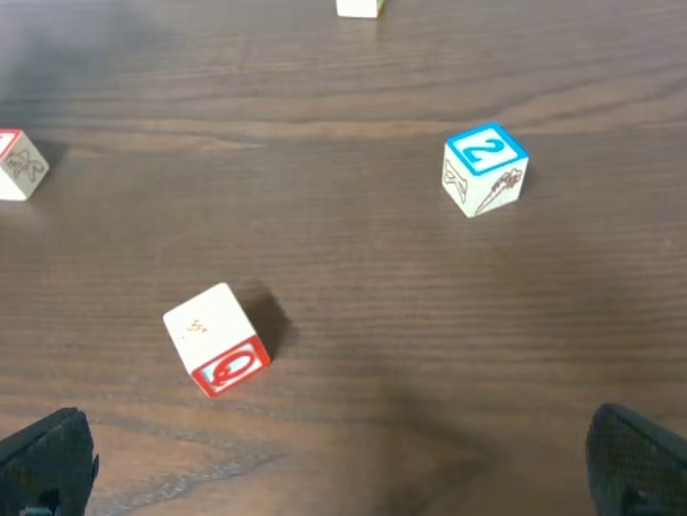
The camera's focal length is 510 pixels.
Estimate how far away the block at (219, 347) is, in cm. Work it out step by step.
Actual span ≈ 4.1 cm
Endpoints: (192, 298), (239, 383)
Apparent span = √((239 - 192)² + (383 - 298)²) = 97 px
Depth = focal length × actual span / apparent span = 510 × 4.1 / 97 = 21.6 cm
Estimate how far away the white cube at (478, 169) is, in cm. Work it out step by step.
Actual span ≈ 4.2 cm
Endpoints: (444, 184), (524, 151)
Apparent span = √((524 - 444)² + (184 - 151)²) = 87 px
Depth = focal length × actual span / apparent span = 510 × 4.2 / 87 = 24.6 cm
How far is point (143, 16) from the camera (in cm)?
41.9
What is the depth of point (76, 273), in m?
0.27
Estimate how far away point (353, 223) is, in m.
0.27
